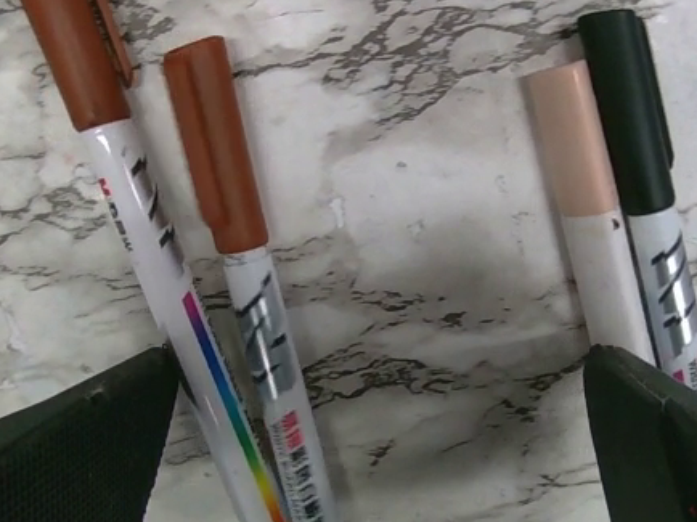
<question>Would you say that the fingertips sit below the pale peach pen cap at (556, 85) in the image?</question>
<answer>yes</answer>
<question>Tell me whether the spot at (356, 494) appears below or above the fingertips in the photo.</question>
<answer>below</answer>
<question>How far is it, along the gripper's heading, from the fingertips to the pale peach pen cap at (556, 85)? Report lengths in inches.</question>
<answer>1.4 inches</answer>
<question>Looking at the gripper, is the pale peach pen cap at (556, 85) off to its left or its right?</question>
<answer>right</answer>
